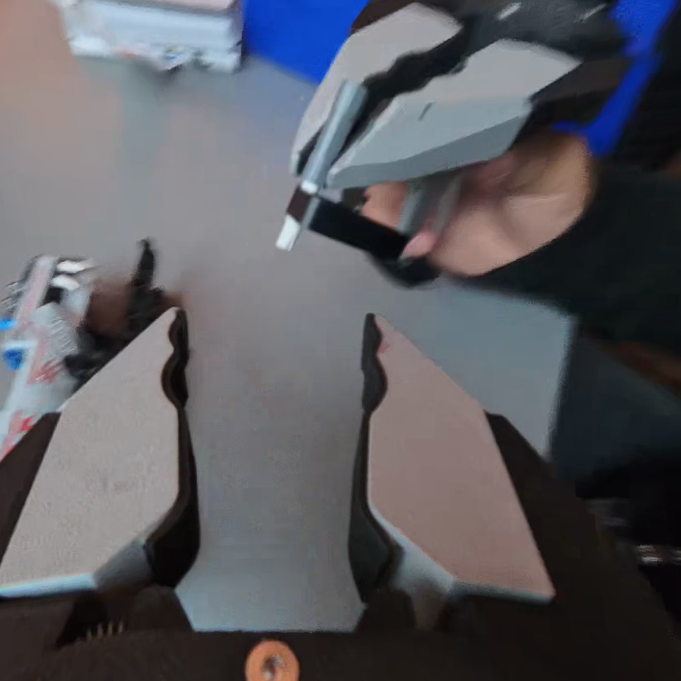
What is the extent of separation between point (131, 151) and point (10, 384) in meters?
0.183

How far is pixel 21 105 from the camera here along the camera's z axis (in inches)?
11.86

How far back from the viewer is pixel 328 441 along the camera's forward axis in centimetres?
23.4

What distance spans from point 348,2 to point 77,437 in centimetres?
34.7

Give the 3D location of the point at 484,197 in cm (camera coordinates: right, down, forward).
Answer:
(5.9, -6.1, 20.9)

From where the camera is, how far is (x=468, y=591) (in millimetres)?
64

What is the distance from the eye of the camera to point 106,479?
0.071 m

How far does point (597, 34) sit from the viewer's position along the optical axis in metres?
0.175

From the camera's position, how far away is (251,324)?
0.257 metres

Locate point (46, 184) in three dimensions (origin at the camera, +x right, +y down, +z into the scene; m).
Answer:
(-0.194, -0.102, 0.273)

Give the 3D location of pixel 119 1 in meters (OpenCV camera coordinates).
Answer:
(-0.168, -0.252, 0.326)

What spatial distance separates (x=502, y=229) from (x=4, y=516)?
0.212 m

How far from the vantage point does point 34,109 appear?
0.991 ft

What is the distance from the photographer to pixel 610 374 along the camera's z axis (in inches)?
16.95

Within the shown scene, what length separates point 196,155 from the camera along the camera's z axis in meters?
0.313
